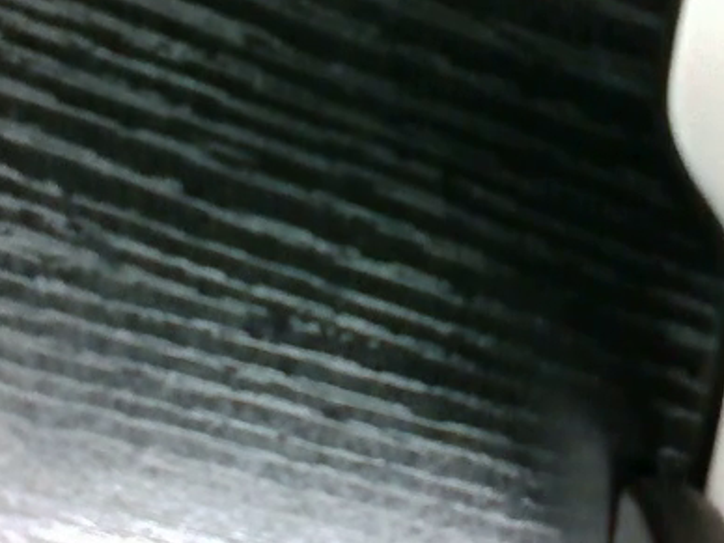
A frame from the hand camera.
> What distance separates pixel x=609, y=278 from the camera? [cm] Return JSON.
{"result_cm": 11.2}
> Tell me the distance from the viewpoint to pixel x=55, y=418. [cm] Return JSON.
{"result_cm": 11.2}
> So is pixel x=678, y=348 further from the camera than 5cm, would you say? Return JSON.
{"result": true}
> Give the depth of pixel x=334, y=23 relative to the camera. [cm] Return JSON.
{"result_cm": 10.3}
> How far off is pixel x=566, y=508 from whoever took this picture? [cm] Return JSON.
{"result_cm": 11.8}
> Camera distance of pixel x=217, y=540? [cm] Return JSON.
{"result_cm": 11.6}
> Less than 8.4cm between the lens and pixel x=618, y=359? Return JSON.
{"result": false}
